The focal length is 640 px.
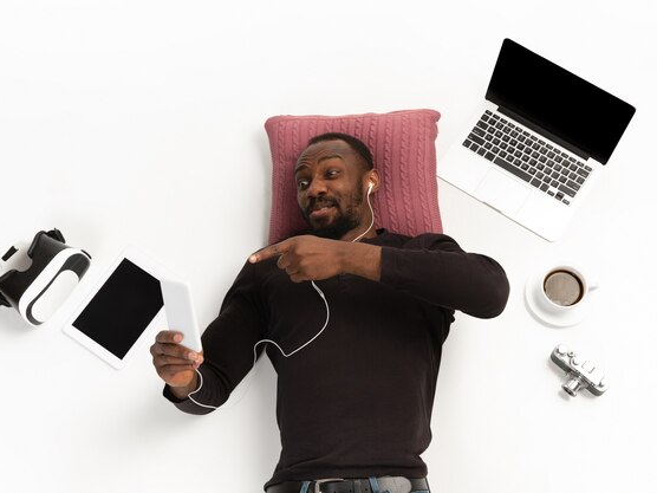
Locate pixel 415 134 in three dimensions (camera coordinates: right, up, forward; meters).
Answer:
(0.25, 0.33, 1.88)

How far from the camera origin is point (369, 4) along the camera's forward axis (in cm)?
229

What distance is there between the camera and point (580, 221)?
1.94 metres

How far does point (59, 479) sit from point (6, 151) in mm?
1079

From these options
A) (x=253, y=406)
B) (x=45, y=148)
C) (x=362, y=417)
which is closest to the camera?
(x=362, y=417)

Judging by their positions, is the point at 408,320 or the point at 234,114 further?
the point at 234,114

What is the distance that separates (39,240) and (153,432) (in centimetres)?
64

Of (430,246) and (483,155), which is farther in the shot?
(483,155)

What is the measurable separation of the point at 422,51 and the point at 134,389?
1.44 metres

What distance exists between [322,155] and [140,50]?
3.15 feet

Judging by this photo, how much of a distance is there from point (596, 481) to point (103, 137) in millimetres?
1815

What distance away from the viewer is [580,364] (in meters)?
1.71

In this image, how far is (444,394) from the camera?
69.7 inches

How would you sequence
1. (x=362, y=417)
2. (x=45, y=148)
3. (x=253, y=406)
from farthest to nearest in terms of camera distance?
1. (x=45, y=148)
2. (x=253, y=406)
3. (x=362, y=417)

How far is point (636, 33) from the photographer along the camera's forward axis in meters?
2.20

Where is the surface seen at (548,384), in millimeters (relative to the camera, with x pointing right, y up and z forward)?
(606, -380, 1768)

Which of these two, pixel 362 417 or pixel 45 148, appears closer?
pixel 362 417

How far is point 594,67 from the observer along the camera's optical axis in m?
2.16

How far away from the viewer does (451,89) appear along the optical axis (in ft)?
7.03

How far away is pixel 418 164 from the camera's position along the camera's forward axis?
1.88 metres

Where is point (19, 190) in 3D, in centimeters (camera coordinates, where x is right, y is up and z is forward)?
(-100, 18, 207)

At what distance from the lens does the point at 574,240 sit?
193 centimetres

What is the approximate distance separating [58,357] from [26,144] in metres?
0.75
